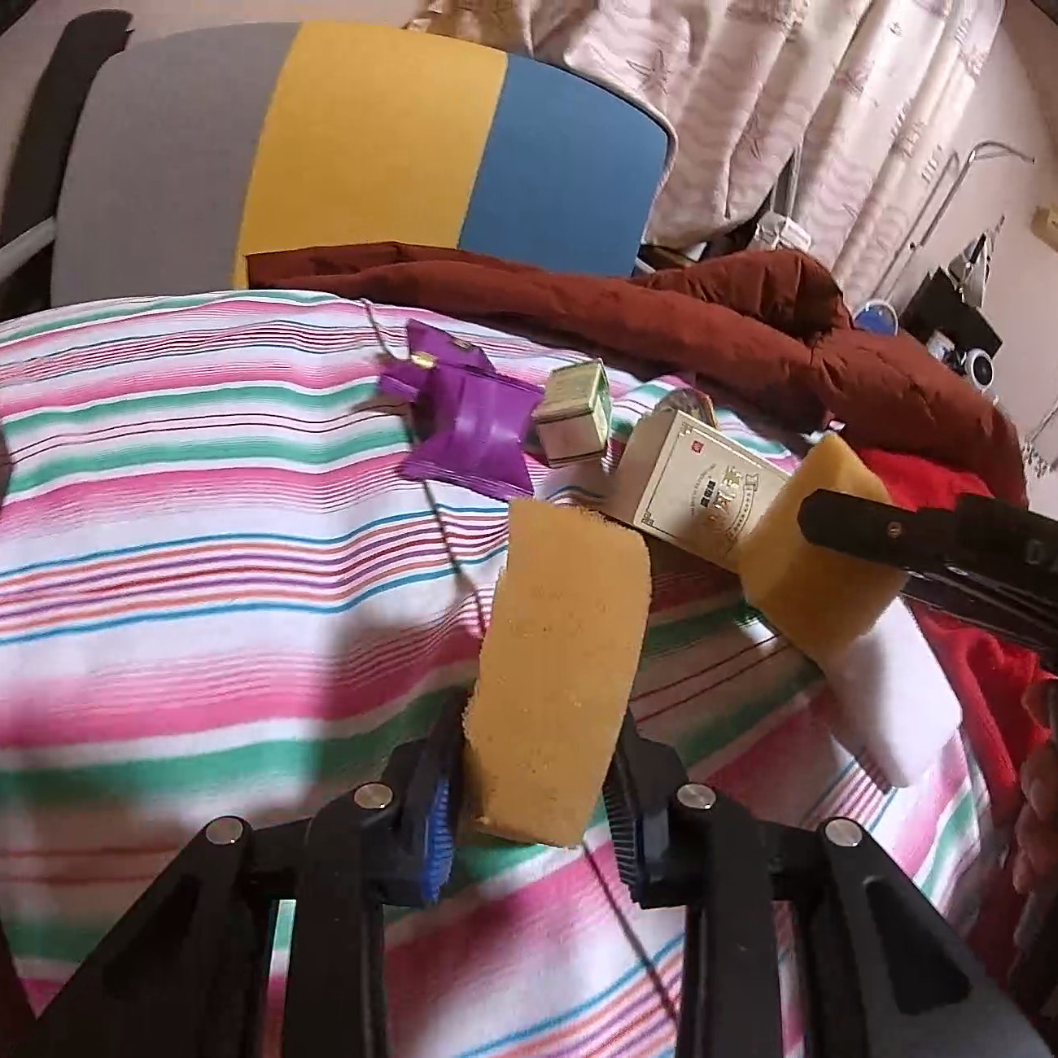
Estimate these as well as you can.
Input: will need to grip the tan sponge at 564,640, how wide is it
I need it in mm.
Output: roughly 28 millimeters
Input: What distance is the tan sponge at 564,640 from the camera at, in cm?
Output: I'd say 9.2 centimeters.
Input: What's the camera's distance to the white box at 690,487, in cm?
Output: Roughly 19.3 centimeters.
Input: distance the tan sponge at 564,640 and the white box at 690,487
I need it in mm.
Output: Roughly 125 millimeters.
